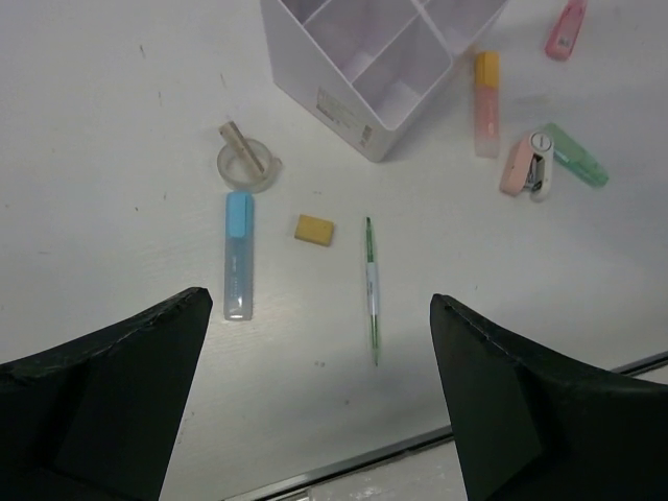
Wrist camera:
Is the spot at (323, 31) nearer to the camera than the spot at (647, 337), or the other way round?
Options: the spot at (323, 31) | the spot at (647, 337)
the spot at (323, 31)
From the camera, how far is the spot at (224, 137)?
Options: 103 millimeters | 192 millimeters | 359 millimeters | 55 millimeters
359 millimeters
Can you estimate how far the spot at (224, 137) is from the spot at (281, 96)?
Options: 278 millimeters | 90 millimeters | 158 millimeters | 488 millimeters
90 millimeters
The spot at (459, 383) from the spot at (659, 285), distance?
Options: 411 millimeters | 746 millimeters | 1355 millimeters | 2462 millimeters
411 millimeters
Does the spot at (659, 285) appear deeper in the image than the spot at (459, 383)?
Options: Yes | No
Yes
